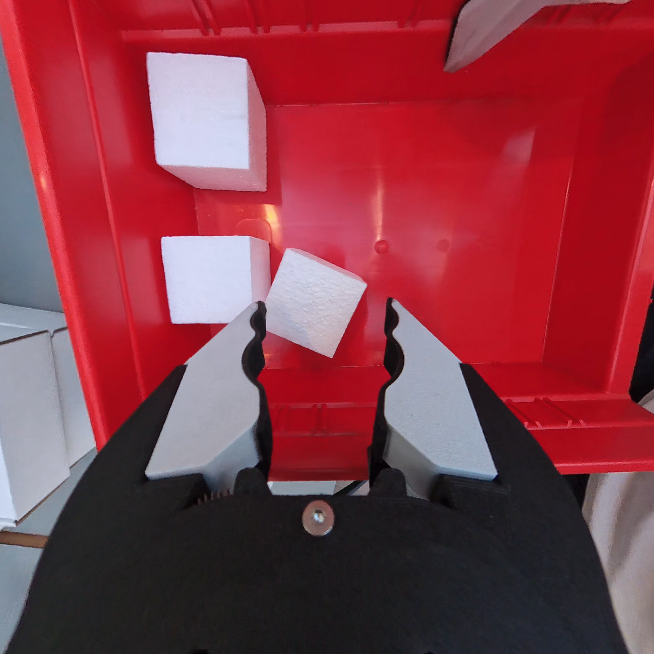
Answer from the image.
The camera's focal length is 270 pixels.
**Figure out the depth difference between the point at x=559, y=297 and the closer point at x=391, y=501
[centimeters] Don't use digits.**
fifteen centimetres

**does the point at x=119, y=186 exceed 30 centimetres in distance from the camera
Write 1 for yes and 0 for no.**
0

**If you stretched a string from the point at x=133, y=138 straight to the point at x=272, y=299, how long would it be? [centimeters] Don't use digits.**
ten centimetres

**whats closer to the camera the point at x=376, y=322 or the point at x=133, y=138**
the point at x=133, y=138

